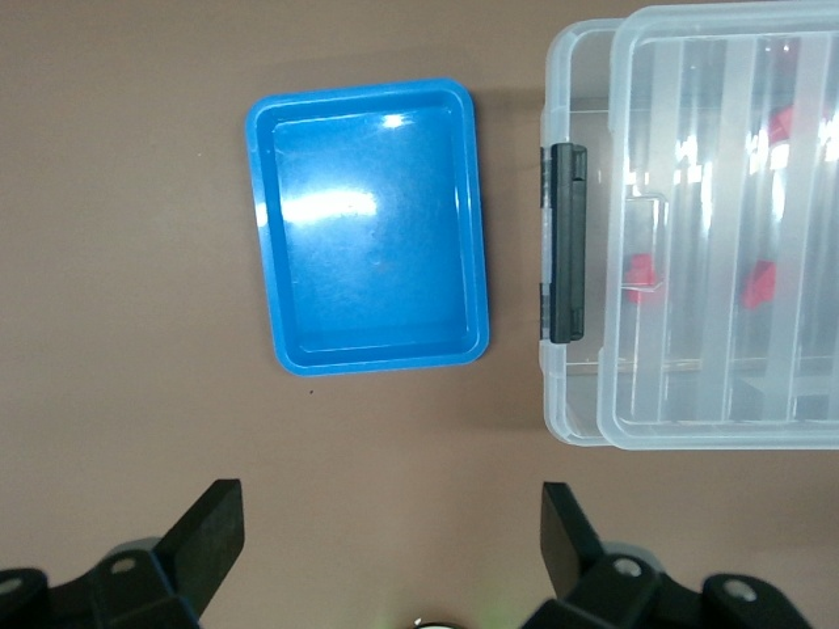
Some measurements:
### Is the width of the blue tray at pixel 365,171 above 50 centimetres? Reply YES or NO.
NO

